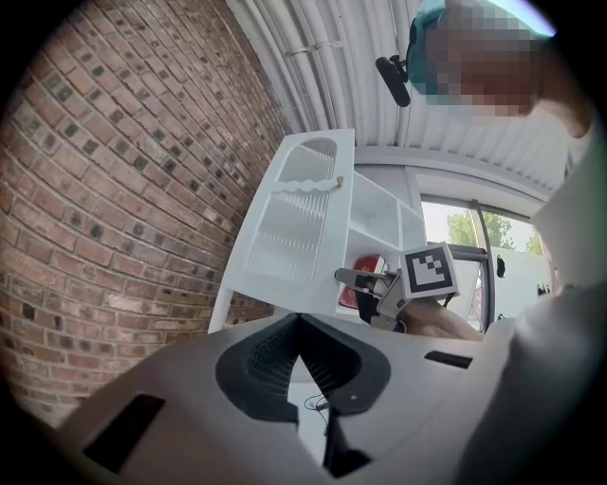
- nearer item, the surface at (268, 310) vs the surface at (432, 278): The surface at (432, 278)
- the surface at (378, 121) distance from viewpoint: 1.076 m
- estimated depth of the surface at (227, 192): 0.607 m
